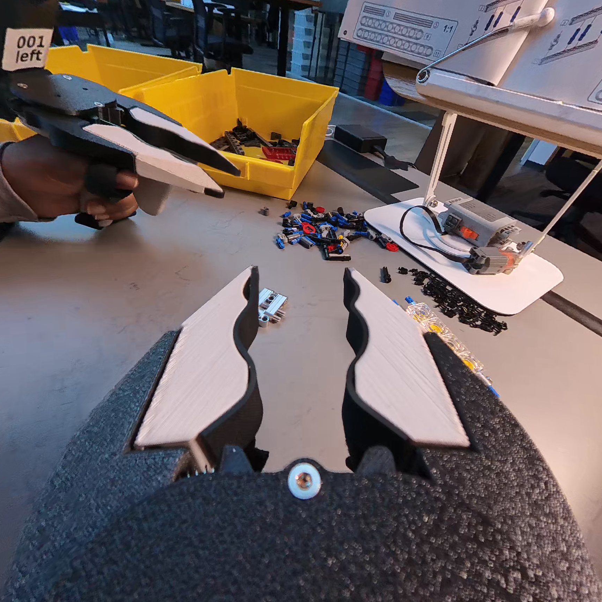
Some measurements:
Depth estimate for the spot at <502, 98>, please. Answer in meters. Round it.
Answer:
0.23 metres
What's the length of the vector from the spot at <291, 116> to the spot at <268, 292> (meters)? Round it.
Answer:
0.47 metres
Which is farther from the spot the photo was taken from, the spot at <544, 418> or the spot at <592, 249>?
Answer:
the spot at <592, 249>
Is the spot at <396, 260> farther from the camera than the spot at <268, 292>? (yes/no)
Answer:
yes
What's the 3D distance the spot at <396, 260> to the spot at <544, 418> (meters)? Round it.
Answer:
0.20 metres
